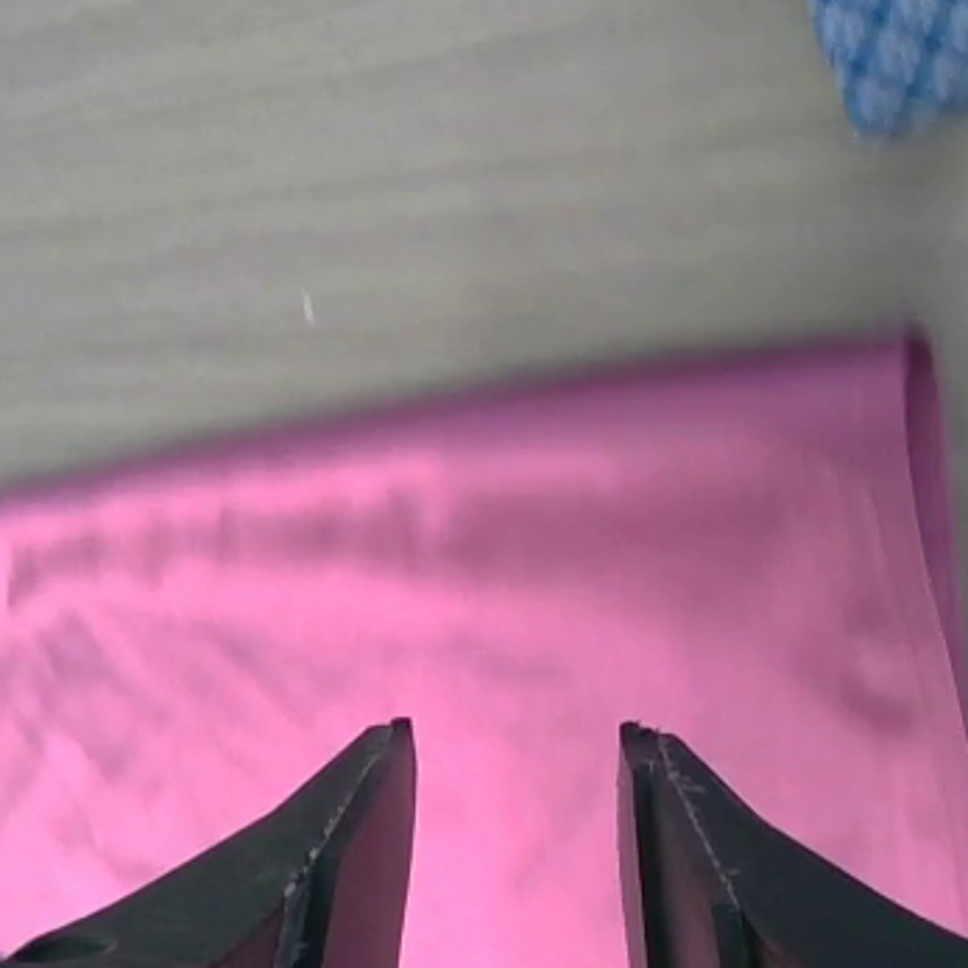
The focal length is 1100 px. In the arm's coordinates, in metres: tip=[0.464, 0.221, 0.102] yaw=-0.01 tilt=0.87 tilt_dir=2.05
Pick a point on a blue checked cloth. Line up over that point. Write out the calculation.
Blue checked cloth: pixel (927, 34)
Spot straight below the gripper: (726, 668)
Gap right in the picture ≈ 0.039 m
Gap up in the picture ≈ 0.104 m
Picture right, in the arm's axes = (cos(yaw), sin(yaw)) = (cos(-0.01), sin(-0.01)) = (1.000, -0.010)
Picture up, in the arm's axes = (-sin(yaw), cos(yaw)) = (0.010, 1.000)
Move = gap right * picture right + gap up * picture up = 0.039 * (1.000, -0.010) + 0.104 * (0.010, 1.000) = (0.040, 0.104) m
Target = tip + move = (0.464, 0.221) + (0.040, 0.104) = (0.504, 0.325) m
Distance to move = sqrt(0.040^2 + 0.104^2) = 0.111 m
Already lined up (within 0.02 m)? 0.111 >= 0.02, so no
